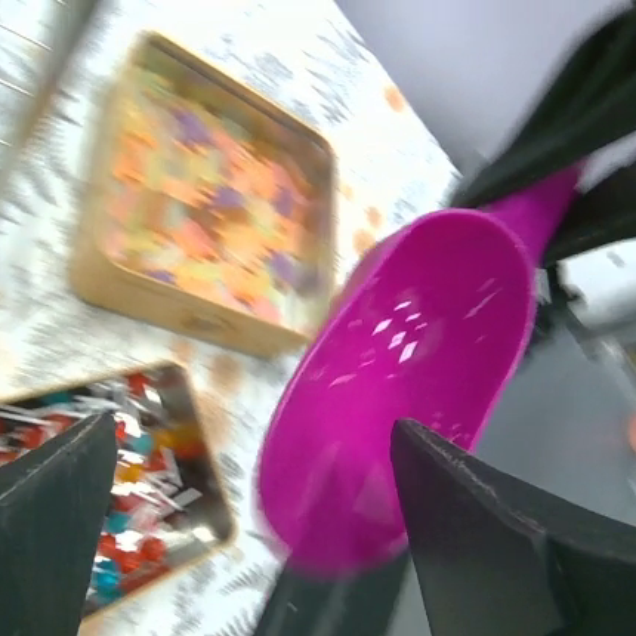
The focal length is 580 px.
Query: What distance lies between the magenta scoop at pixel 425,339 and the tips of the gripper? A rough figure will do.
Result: The straight-line distance between the gripper tips and the magenta scoop at pixel 425,339 is 7 centimeters.
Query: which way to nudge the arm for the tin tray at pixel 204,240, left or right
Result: Relative to the gripper, the tin tray at pixel 204,240 is on the left.
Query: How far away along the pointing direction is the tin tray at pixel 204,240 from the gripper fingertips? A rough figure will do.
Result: For the fingertips to be even with the tin tray at pixel 204,240, the arm must advance 26 centimeters.
